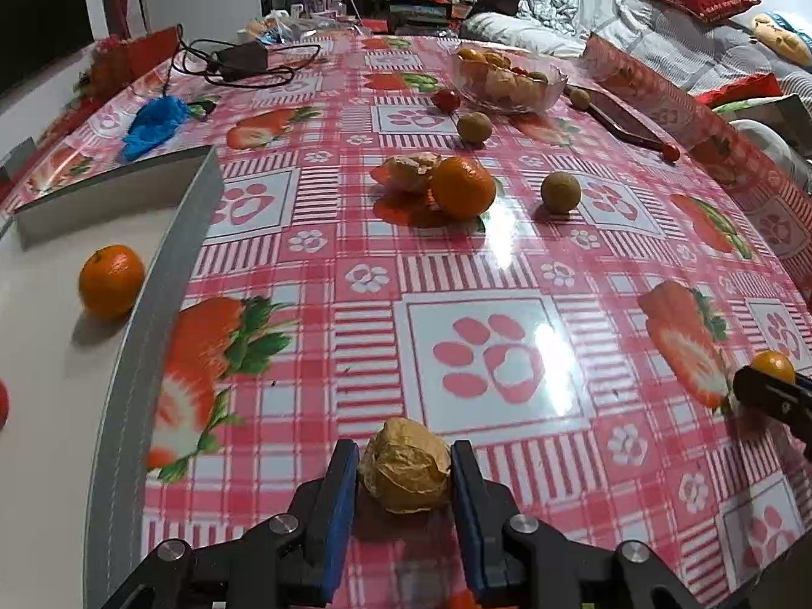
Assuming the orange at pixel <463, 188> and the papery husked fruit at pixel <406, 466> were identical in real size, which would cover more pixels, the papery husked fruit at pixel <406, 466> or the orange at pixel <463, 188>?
the papery husked fruit
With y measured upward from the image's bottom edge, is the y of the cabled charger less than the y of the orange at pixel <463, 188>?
no
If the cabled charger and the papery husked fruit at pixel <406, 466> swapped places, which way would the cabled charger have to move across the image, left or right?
right
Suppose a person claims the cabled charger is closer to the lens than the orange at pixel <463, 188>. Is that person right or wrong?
wrong
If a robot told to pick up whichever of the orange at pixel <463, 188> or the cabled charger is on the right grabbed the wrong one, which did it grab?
the cabled charger
